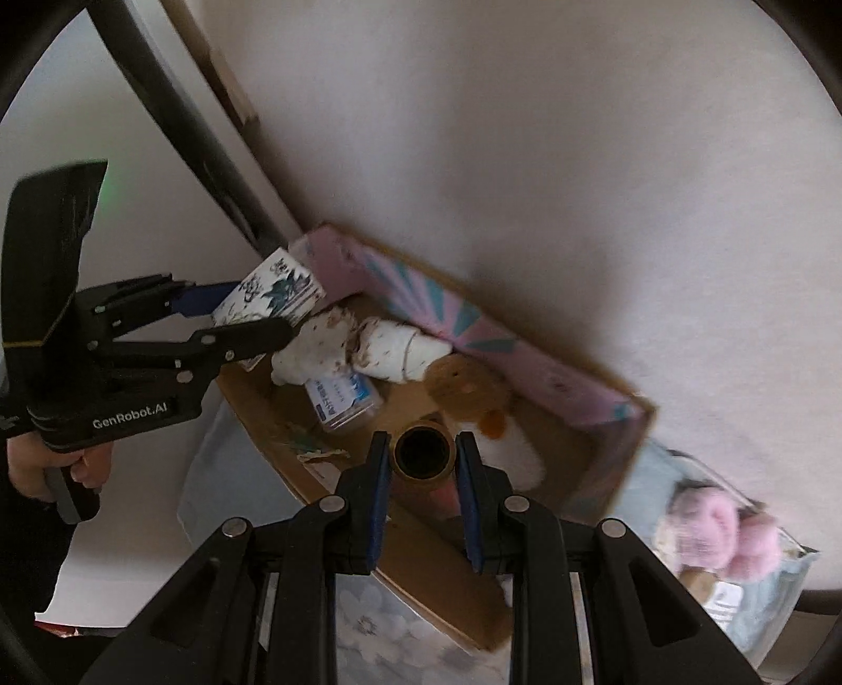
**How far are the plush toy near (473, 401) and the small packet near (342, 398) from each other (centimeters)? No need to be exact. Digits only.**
11

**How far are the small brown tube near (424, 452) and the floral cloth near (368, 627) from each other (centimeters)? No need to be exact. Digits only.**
21

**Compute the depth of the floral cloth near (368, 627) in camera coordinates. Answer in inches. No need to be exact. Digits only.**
8

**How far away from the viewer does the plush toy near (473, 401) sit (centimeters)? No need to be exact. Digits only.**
24

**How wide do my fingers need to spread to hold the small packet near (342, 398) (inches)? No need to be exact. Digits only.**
2

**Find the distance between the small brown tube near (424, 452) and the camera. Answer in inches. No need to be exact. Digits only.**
5

